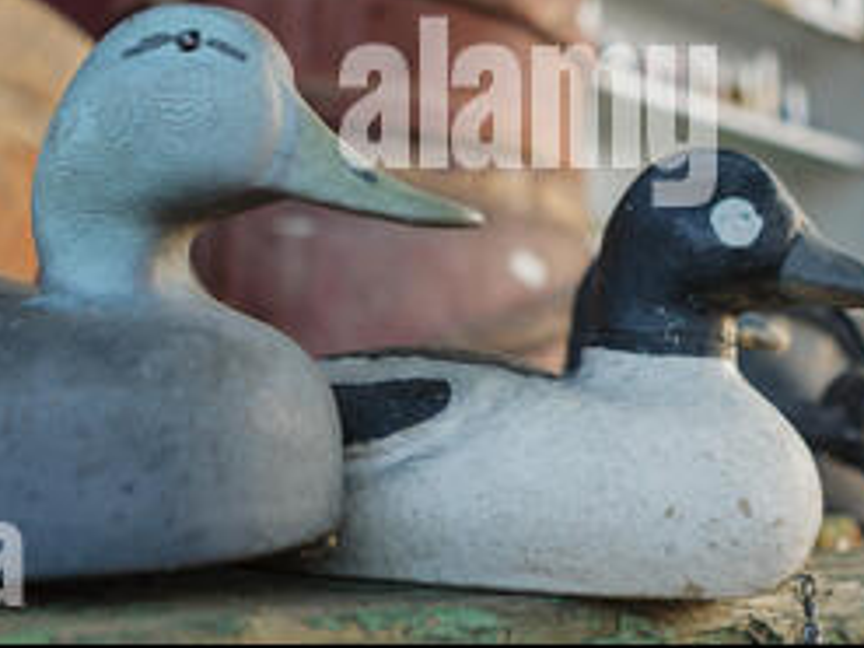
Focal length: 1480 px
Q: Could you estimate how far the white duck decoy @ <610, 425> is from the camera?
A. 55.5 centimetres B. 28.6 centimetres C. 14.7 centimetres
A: A
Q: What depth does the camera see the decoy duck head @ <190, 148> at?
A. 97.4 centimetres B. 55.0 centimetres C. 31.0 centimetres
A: B
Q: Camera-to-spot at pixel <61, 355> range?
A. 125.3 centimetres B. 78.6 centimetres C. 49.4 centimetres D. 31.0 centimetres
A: C
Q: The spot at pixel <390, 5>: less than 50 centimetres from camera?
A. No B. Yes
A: A
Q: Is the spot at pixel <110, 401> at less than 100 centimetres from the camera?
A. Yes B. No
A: A
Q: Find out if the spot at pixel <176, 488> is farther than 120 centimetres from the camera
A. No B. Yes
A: A
